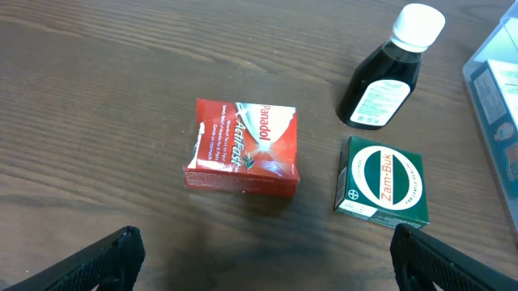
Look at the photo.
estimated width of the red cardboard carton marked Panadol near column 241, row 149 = 0.076m
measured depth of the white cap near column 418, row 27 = 0.179m
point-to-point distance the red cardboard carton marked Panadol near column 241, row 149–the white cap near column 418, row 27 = 0.150m
